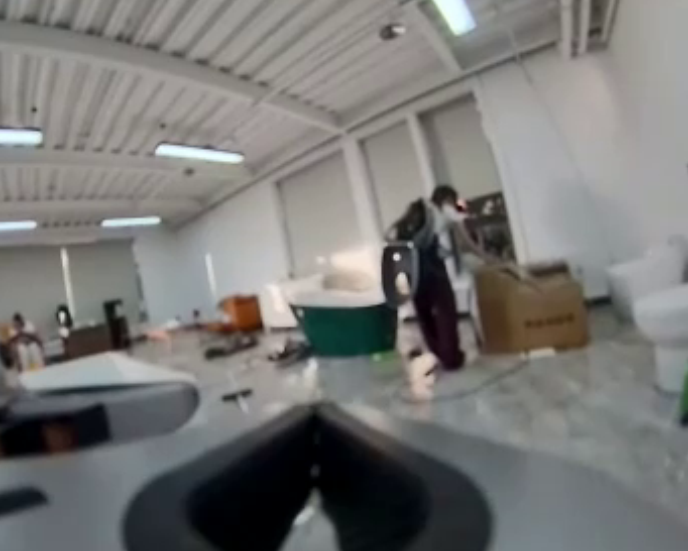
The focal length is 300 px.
- The spot at (x=527, y=208) or the spot at (x=279, y=257), farther from camera?
- The spot at (x=279, y=257).
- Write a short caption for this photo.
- Someone leans over a cardboard box in a bright, cluttered room with a green tub.
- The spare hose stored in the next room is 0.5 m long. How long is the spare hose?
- The spare hose is 0.5 m long.
- Is the grey floor @ (x=567, y=376) or is the spot at (x=574, y=79) the farther one from the camera?
- The spot at (x=574, y=79).
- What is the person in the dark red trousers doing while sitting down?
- They're standing, not sitting.
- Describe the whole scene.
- A tilted, blurry view shows a large white room with a ribbed ceiling, strip lights and covered windows. A person wearing a backpack-like pack leans over a cardboard box, with a green and white tub nearby and white toilet-like fixtures on the right. Various items are scattered over the shiny grey floor, and dark gripper jaws fill the bottom of the view.
- Is it the point @ (x=434, y=277) or the green bathtub @ (x=350, y=327) that's farther from the camera?
- The green bathtub.
- Where along the depth axis is the spot at (x=81, y=354), counting from the camera?
- 254 centimetres.
